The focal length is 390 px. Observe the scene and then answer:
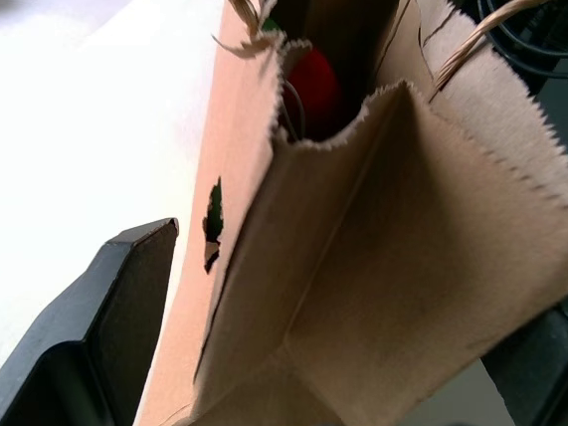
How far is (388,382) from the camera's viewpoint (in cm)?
8.3

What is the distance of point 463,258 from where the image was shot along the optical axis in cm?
6.4

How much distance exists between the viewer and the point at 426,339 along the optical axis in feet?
0.240

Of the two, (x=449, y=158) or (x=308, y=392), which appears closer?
(x=449, y=158)

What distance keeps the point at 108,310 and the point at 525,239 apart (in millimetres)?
67

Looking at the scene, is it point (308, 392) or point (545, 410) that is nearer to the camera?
point (545, 410)

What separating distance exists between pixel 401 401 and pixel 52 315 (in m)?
0.068

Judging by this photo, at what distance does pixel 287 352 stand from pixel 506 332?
0.059 meters

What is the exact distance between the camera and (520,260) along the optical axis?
0.061 meters

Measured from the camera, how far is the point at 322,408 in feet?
0.332

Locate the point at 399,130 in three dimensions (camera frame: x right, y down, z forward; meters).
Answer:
(0.020, -0.014, 0.067)

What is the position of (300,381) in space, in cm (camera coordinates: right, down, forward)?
(0.5, 4.6, 10.7)

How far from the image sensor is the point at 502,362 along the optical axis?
0.073m

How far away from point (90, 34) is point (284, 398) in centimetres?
41.9

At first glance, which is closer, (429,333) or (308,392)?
(429,333)

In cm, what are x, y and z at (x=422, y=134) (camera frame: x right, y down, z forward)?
(2.3, -1.3, 6.4)

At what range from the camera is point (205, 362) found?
7.8 centimetres

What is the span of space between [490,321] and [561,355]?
0.011m

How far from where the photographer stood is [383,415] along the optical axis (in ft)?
0.278

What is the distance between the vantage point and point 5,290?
0.186m
